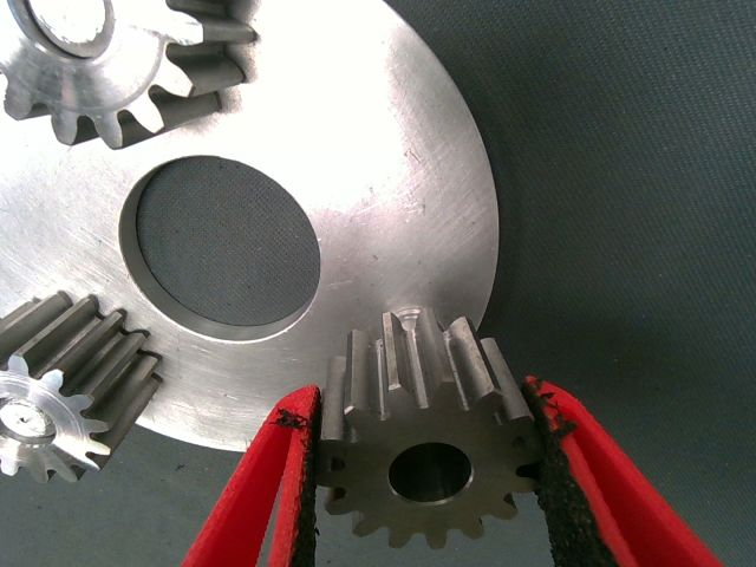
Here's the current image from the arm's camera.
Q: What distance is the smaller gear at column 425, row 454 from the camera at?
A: ~92 millimeters
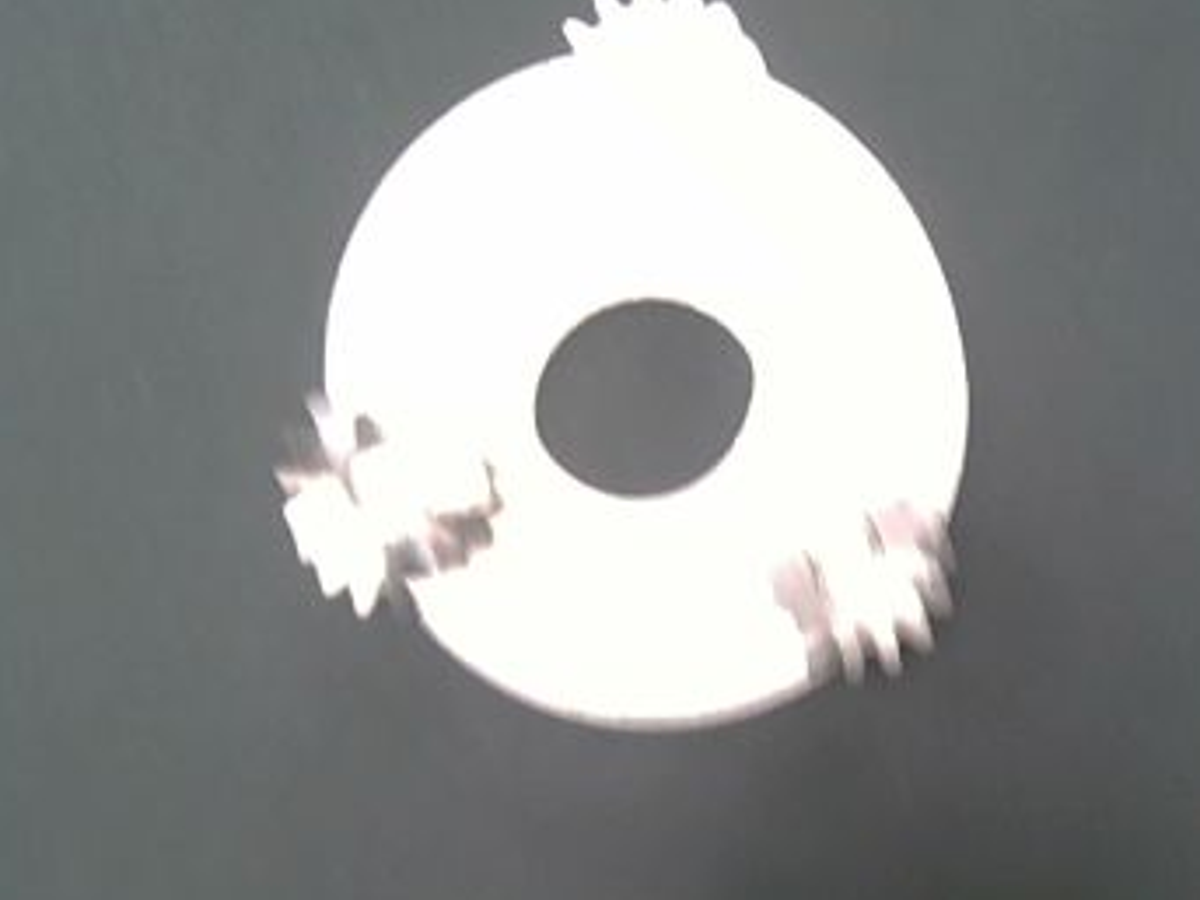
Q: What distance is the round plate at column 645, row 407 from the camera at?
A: ~306 millimeters
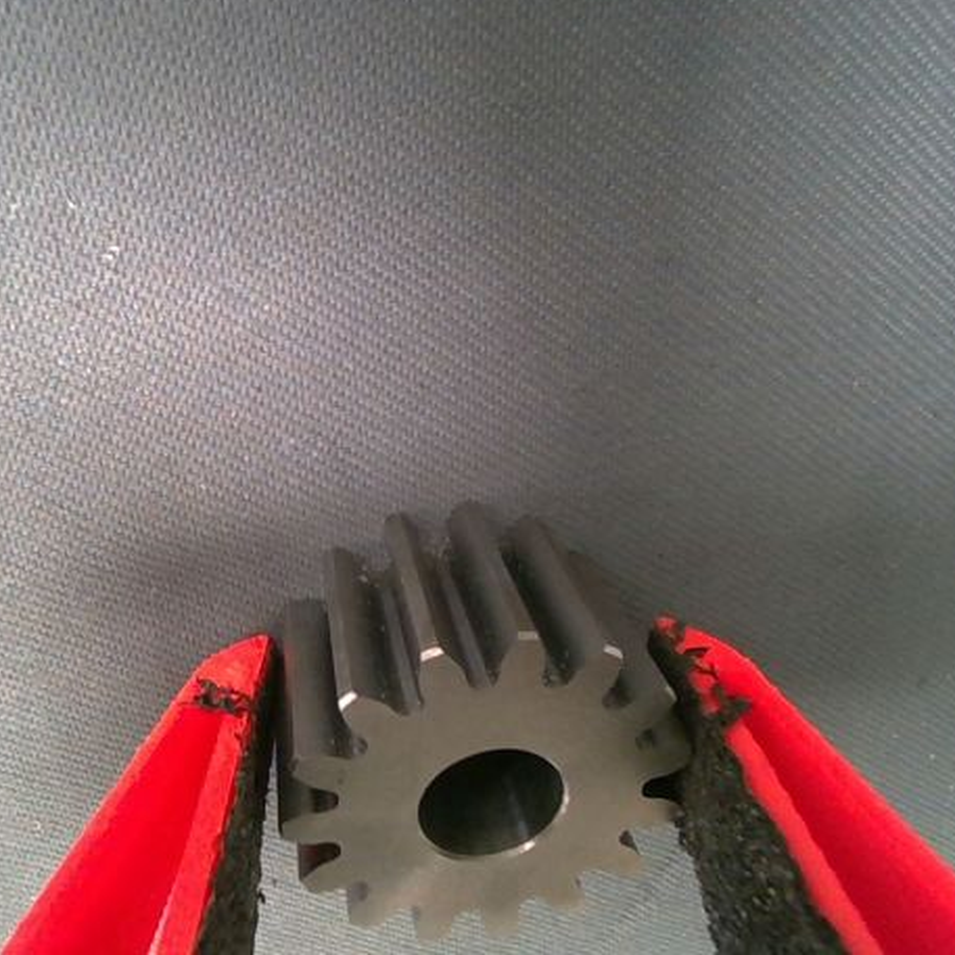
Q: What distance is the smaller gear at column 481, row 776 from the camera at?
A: ~88 millimeters
